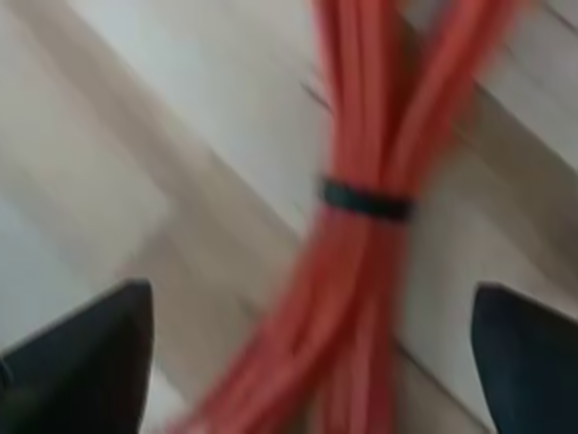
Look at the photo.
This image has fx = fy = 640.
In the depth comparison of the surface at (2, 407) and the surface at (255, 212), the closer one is the surface at (2, 407).
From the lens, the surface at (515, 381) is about 93 millimetres away.
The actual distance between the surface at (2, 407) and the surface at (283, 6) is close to 94 millimetres.
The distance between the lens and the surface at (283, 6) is 129 millimetres.
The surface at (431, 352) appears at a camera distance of 126 millimetres.
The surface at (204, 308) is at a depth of 139 millimetres.
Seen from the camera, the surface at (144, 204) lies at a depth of 140 millimetres.
